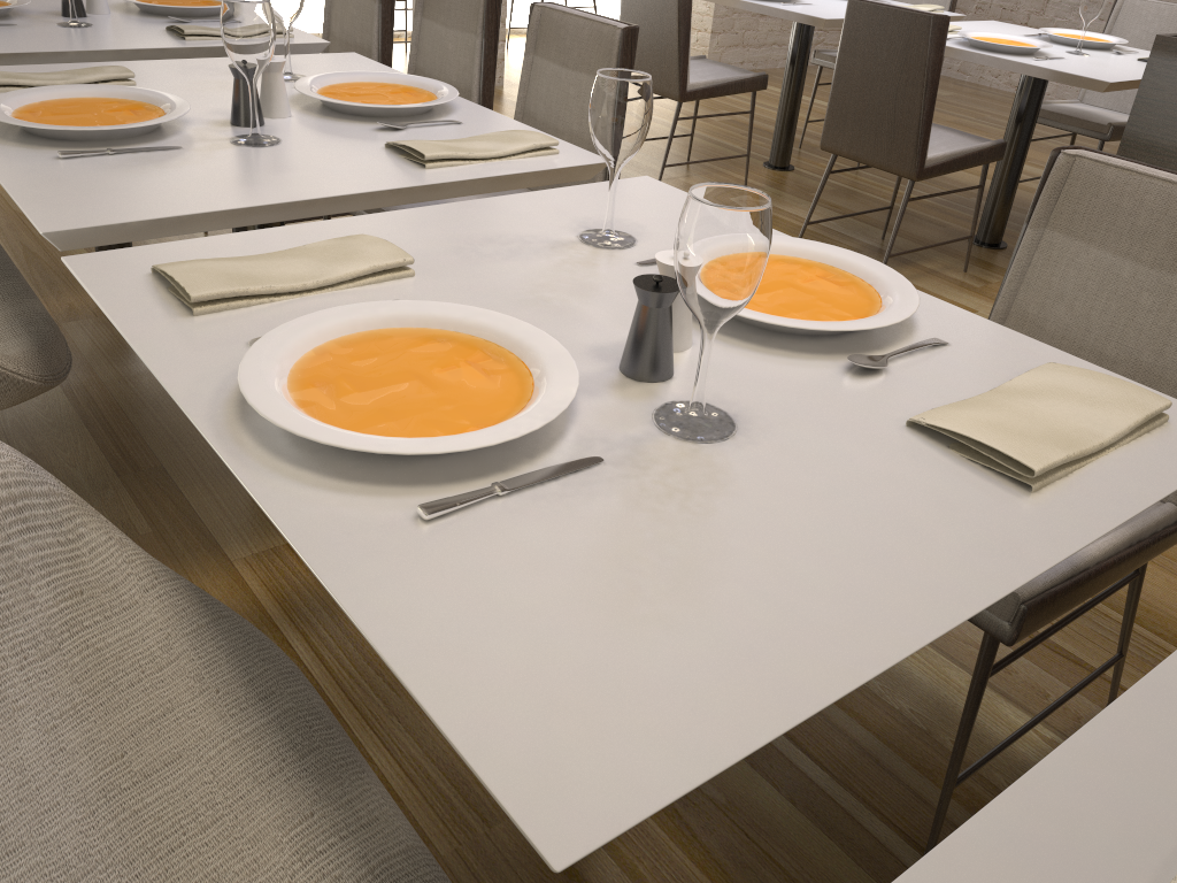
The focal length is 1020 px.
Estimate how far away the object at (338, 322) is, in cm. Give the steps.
Edge pixels: (237, 377), (578, 377)
True size ~ 33.2 cm
Size in pixels = 578 - 237 = 341 px
Depth = focal length * true size / size in pixels = 1020 * 33.2 / 341 = 99.3 cm
